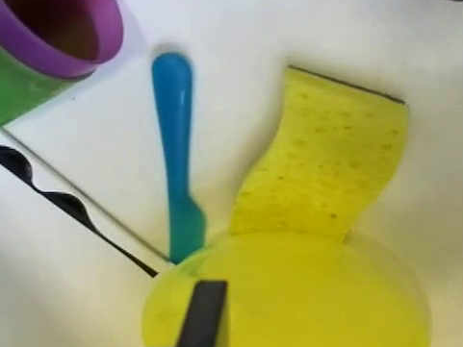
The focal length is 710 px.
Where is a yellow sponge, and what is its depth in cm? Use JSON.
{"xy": [324, 152], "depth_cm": 38.7}
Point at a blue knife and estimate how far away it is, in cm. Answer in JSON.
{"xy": [174, 149], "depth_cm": 41.5}
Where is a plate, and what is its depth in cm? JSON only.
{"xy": [324, 332], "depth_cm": 46.6}
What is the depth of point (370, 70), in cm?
38.0
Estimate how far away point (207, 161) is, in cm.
42.0
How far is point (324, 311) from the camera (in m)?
0.456
